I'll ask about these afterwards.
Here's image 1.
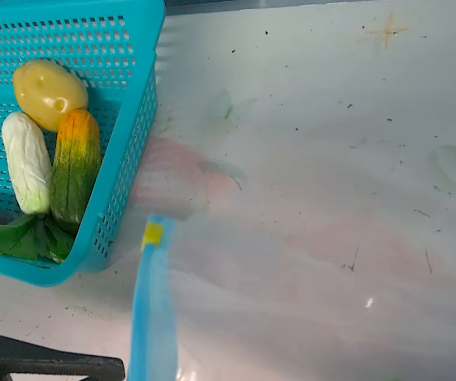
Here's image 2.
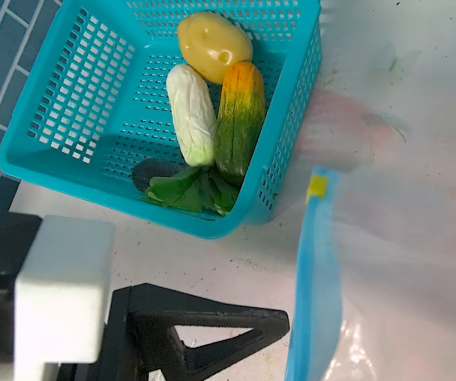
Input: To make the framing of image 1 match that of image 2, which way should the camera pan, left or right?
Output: left
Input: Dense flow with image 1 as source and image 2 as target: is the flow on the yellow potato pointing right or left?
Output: right
